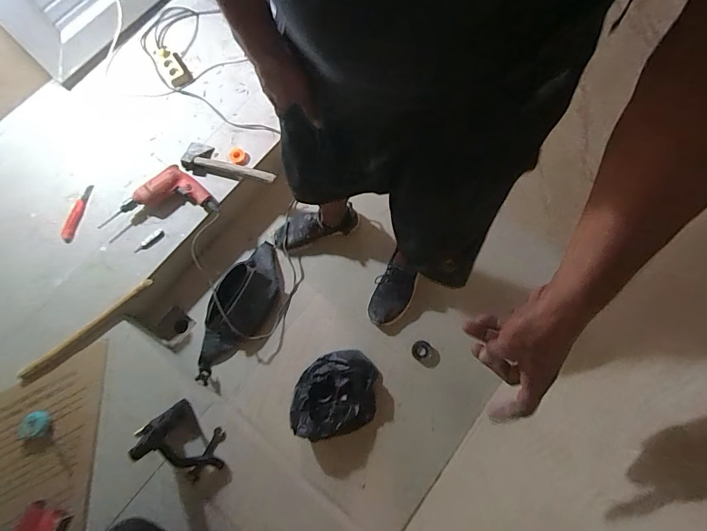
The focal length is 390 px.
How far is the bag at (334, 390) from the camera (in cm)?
112.1
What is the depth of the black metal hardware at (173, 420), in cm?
95.4
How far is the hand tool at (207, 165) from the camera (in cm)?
123.8
